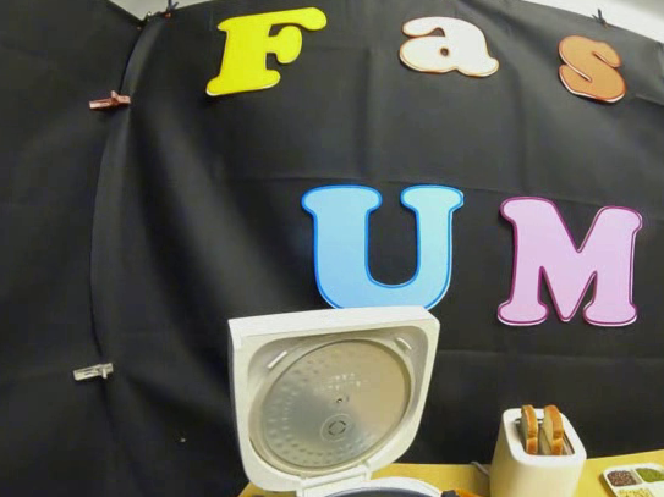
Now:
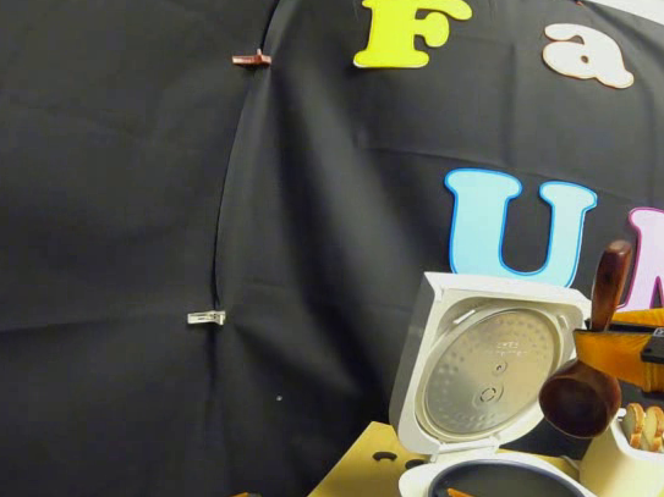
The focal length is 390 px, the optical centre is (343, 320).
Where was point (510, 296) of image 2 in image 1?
[325, 330]
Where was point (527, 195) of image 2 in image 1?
[388, 205]
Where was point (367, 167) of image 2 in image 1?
[224, 199]
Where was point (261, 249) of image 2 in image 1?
[135, 295]
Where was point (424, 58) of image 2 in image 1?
[276, 76]
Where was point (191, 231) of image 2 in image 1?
[65, 286]
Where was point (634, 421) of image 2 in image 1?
[528, 425]
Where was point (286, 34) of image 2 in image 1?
[145, 70]
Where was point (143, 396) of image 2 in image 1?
[50, 453]
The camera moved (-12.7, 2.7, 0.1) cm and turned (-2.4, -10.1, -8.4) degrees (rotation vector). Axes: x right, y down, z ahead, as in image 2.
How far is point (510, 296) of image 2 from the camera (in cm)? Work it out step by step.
In image 1: (325, 330)
Lens distortion: too large to triangulate
Estimated depth ≈ 38.9 cm
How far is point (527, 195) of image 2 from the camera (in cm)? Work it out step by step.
In image 1: (388, 205)
Lens distortion: too large to triangulate
Estimated depth ≈ 73.2 cm
